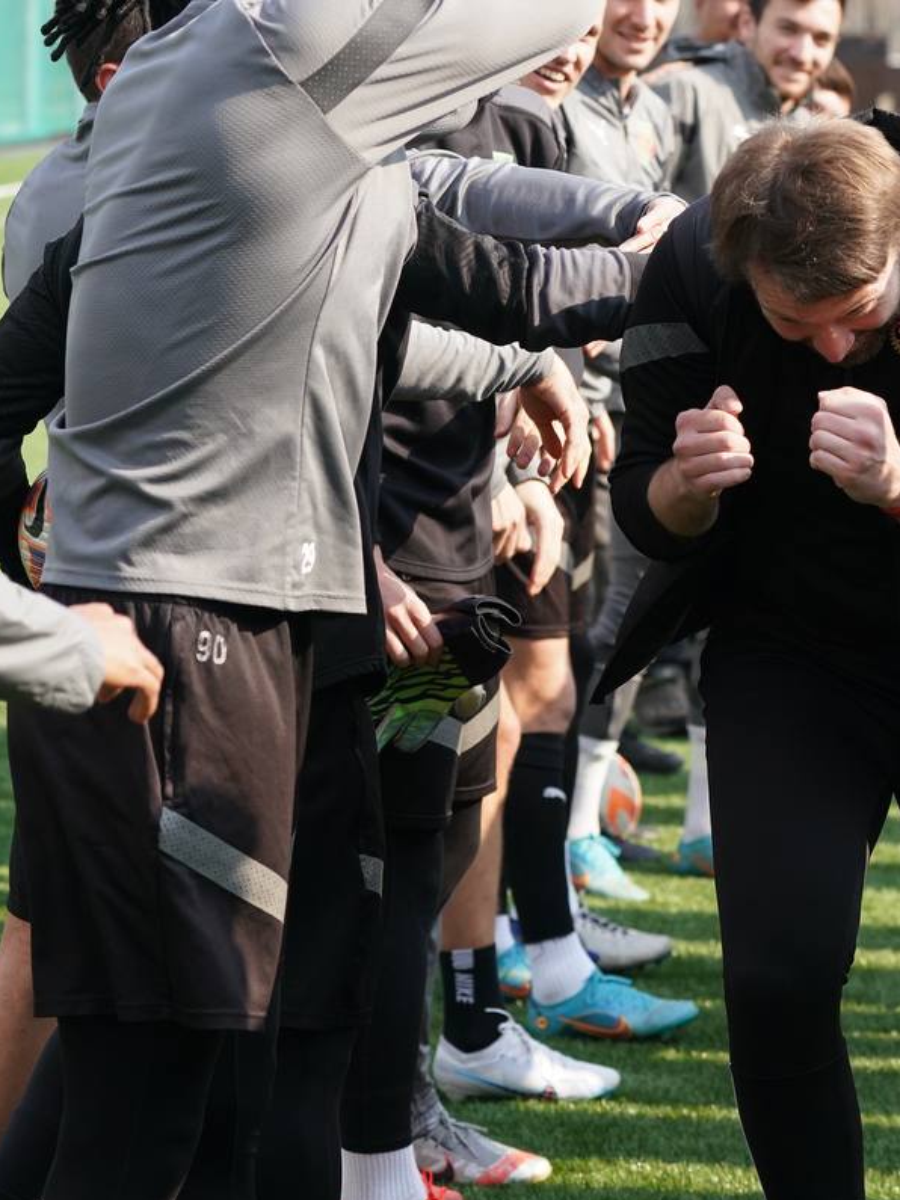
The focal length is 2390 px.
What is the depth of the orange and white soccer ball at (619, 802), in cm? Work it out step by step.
Edges: (628, 761), (612, 838)
Physical size ~ 24.5 cm
Size in pixels = sqrt((628 - 612)**2 + (838 - 761)**2) = 79 px
Distance from the camera = focal length * physical size / size in pixels = 2390 * 24.5 / 79 = 741.2 cm
